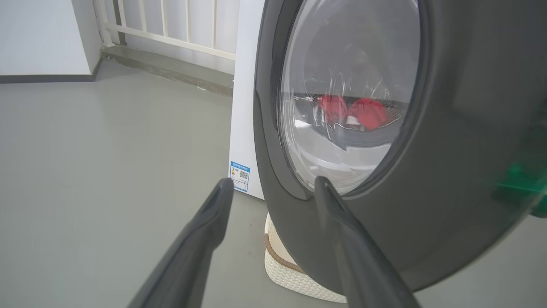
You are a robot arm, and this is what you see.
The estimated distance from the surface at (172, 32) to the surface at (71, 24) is 59cm.
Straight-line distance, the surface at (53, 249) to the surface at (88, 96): 102cm.
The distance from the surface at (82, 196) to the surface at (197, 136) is 50cm.
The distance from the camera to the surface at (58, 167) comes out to 71cm.
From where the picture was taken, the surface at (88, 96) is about 115cm away.
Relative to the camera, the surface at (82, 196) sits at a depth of 64cm.
